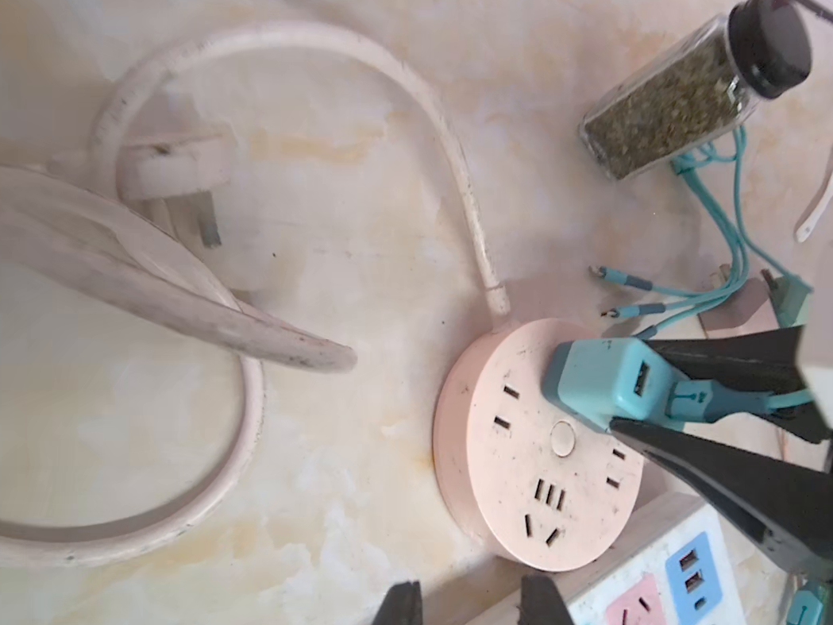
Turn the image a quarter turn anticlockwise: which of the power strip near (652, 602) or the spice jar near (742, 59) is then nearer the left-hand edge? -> the spice jar
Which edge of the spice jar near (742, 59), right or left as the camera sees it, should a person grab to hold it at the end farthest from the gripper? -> right
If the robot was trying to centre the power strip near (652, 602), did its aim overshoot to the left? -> yes
